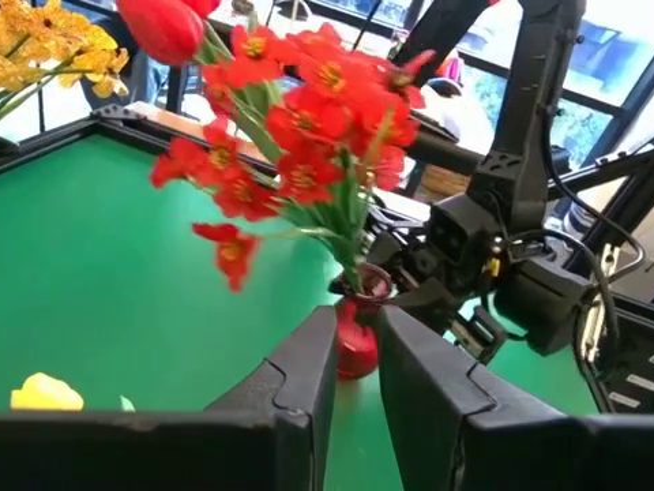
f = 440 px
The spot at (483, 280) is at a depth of 38.6 cm.
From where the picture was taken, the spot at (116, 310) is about 39.5 cm away.
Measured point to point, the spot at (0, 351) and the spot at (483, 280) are 39.4 cm apart.
